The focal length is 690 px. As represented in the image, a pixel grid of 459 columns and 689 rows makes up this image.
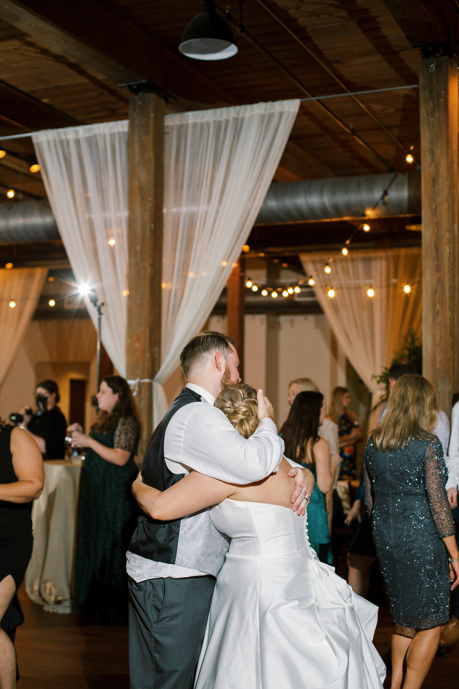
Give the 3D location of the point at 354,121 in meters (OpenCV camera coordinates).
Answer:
(1.16, -2.06, 6.39)

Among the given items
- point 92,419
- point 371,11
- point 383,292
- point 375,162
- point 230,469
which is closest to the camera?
point 230,469

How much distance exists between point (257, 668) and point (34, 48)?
464 cm

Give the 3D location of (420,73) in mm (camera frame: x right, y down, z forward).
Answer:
(1289, -1831, 4660)

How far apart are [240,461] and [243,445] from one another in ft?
0.14

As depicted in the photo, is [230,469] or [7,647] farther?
[7,647]

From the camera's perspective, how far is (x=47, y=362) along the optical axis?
14.5 metres

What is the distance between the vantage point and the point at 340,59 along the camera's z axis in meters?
5.30

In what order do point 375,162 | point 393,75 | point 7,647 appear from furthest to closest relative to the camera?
point 375,162 > point 393,75 > point 7,647

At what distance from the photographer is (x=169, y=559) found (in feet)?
6.65

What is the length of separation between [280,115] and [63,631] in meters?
3.68

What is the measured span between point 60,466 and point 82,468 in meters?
0.29

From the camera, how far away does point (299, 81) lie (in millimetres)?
5617

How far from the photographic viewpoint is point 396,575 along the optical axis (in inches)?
117

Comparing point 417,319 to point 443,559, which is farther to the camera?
point 417,319

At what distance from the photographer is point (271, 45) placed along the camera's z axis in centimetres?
509

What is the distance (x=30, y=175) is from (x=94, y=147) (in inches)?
120

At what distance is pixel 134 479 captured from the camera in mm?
4535

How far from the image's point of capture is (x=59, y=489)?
4809mm

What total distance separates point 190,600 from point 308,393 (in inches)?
81.1

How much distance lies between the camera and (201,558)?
81.4 inches

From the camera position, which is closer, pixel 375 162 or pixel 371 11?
pixel 371 11

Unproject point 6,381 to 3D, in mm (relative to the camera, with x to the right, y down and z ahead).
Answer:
(-4708, 788, 14531)
